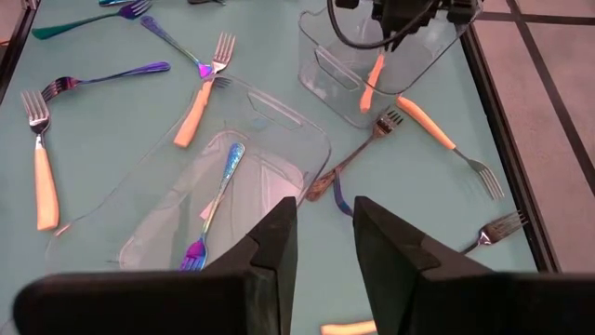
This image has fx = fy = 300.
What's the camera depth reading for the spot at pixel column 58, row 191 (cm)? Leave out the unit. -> 37.9
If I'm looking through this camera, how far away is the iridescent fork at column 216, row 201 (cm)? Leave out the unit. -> 39.3
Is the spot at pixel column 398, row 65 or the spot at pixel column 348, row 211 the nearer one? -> spot at pixel column 348, row 211
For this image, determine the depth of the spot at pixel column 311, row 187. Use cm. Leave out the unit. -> 41.4
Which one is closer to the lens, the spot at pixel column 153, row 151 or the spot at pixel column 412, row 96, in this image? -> spot at pixel column 153, row 151
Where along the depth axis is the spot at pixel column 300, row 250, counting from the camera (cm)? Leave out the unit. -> 38.2
